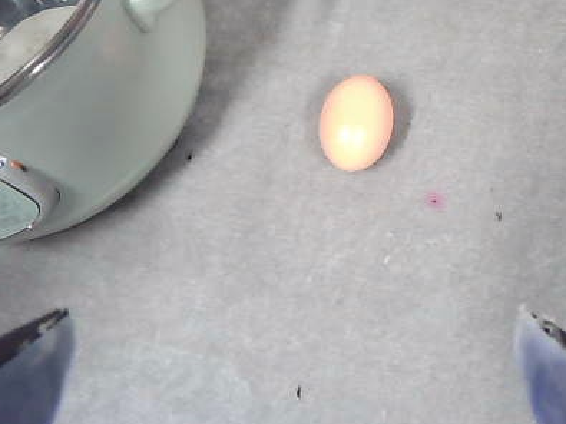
Input: Does a 0.02 metres opening suffice to grasp the egg seen at (357, 115) across its width?
1) No
2) Yes
Output: 1) No
Input: Please identify which of the egg seen at (357, 115) and the pot seen at (22, 39) is nearest the camera.
1) the pot
2) the egg
Output: 2) the egg
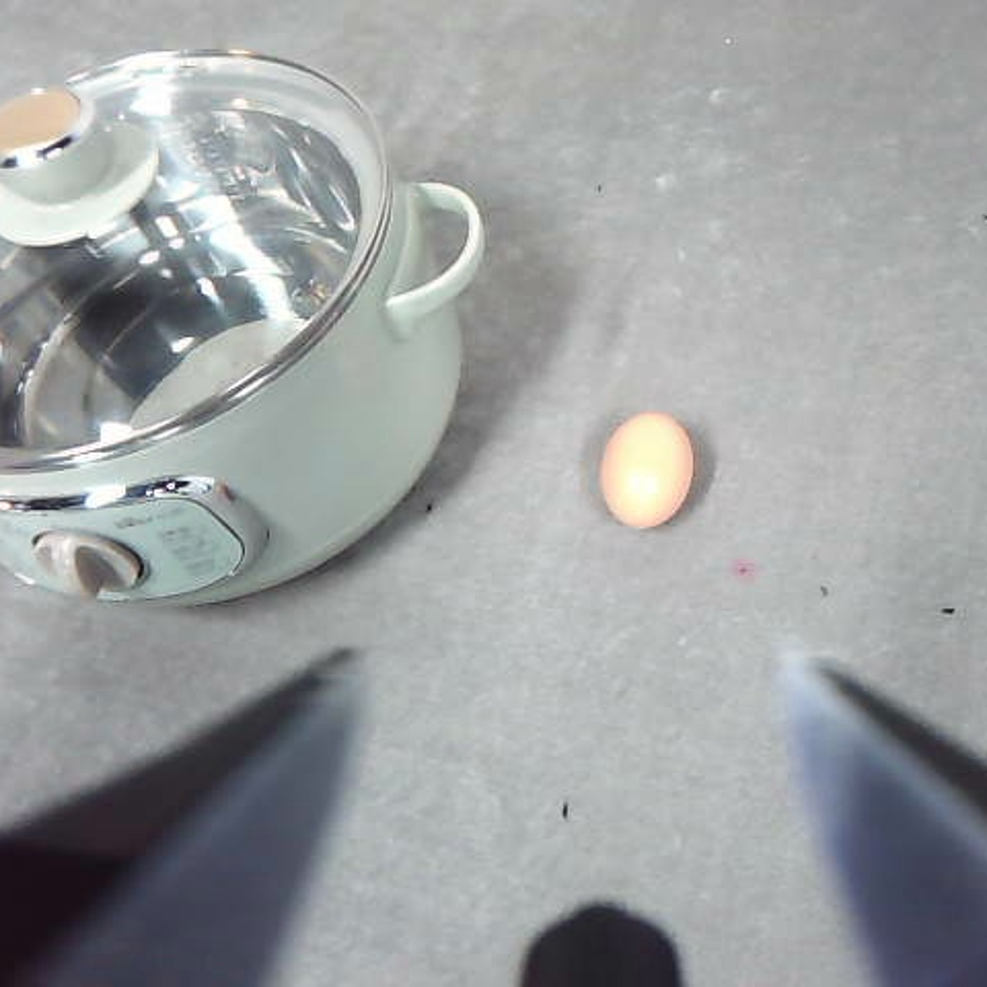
Input: Please identify which of the pot seen at (188, 381) and the knob seen at (87, 564) is nearest the camera.
1) the pot
2) the knob
Output: 2) the knob
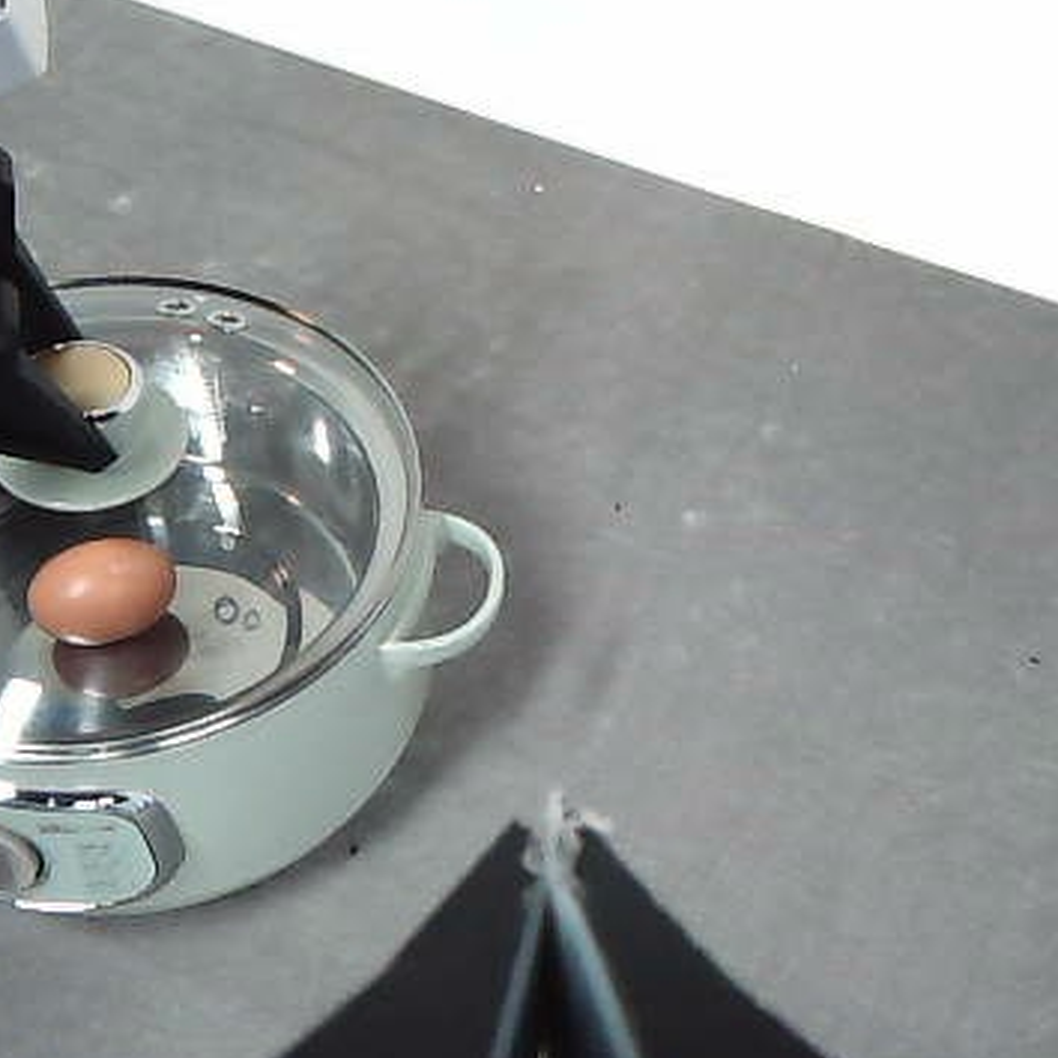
Input: Please identify which of the pot seen at (156, 769) and the egg seen at (103, 590) is nearest the camera.
1) the egg
2) the pot
Output: 2) the pot
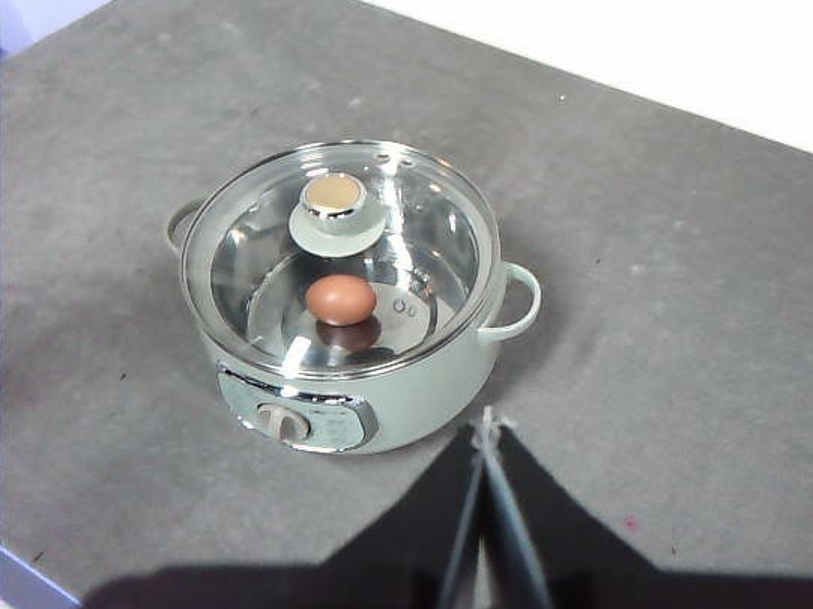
Input: Please identify which of the pot seen at (370, 385) and the lid seen at (427, 250) is nearest the camera.
1) the lid
2) the pot
Output: 2) the pot
